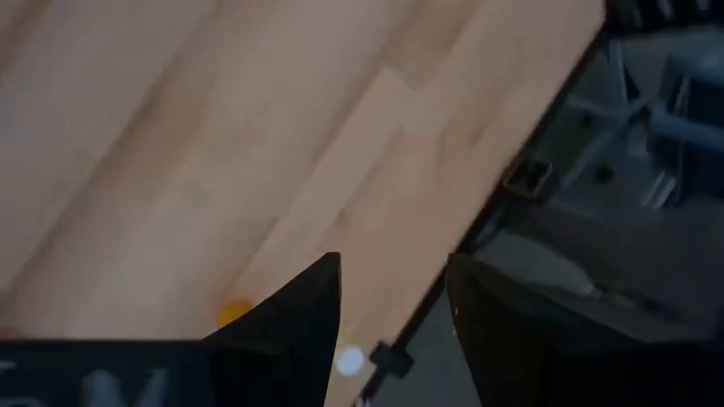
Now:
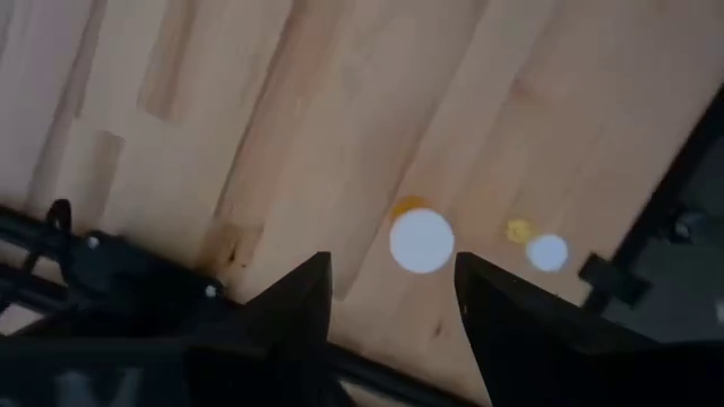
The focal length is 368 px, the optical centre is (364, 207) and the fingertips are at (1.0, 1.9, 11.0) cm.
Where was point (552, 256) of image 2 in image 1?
[352, 364]
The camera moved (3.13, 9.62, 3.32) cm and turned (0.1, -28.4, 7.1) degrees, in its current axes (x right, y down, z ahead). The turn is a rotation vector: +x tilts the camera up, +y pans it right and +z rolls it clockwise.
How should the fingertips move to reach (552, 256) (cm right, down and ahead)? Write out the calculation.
Same point in image 1: (352, 364)
Lens distortion: small
Corrected for the turn = (352, 364) rotated by (-0.1, 28.4, -7.1) degrees = (571, 373)
Parallax in y = 373 - 256 = 117 px
Pixels from centre = 373 - 207 = 166 px
Depth = (focal length · move down - pixels from centre · move ahead) / parallax = (368 · 9.62 - 166 · 3.32) / 117 = (3540.16 - 551.12) / 117 = 2989.04 / 117 = 25.5 cm
Right of the camera = (x - centre x) · depth / focal length = (552 - 364) · 25.5 / 368 = 13.0 cm
Down from the camera = (y - centre y) · depth / focal length = (256 - 207) · 25.5 / 368 = 3.4 cm
From the fingertips = (right, down, depth) - fingertips = (13.0, 3.4, 25.5) - (1.0, 1.9, 11.0) = (12.0, 1.5, 14.5) cm
Would closing now pinch that exact spot? no
